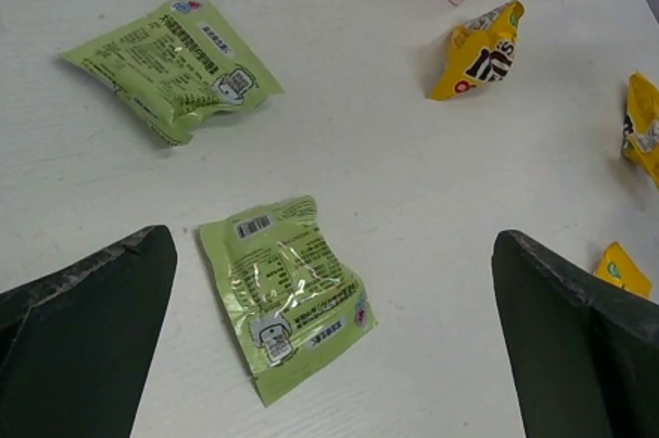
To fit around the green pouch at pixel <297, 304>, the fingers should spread 7.7 centimetres.
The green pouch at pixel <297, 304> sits 33.4 centimetres from the camera.
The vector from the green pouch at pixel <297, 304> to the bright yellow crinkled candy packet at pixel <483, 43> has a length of 24.8 centimetres.
